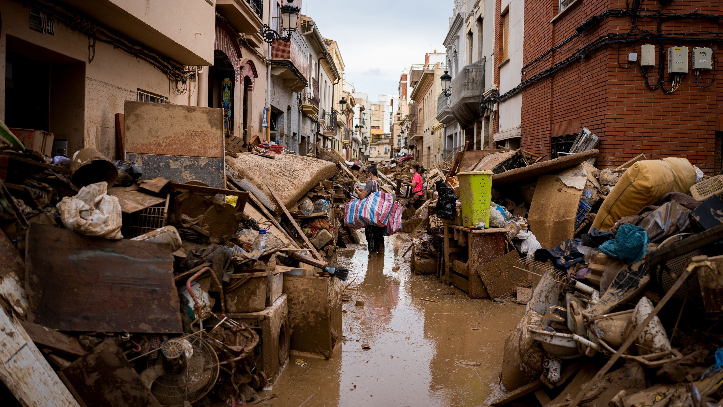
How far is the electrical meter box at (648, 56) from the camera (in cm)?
737.1
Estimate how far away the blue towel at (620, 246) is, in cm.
317.8
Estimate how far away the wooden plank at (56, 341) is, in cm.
270.3
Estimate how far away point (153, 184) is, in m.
4.039
